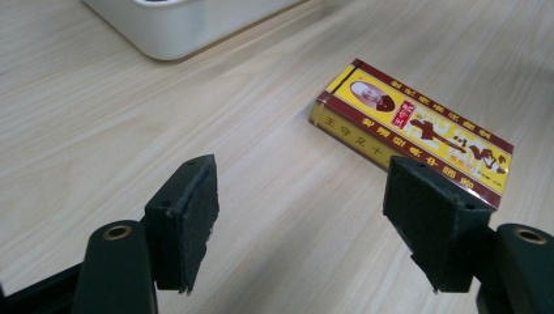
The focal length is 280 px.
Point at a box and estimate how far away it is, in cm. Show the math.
Position in the image: (387, 121)
Opposite edges: (327, 88), (504, 187)
Apparent size = sqrt((504 - 327)**2 + (187 - 88)**2) = 203 px
Real size ~ 11.8 cm
Depth = focal length * real size / apparent size = 280 * 11.8 / 203 = 16.3 cm
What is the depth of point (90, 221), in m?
0.144
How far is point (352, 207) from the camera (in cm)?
16.9
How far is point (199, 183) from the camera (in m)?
0.077
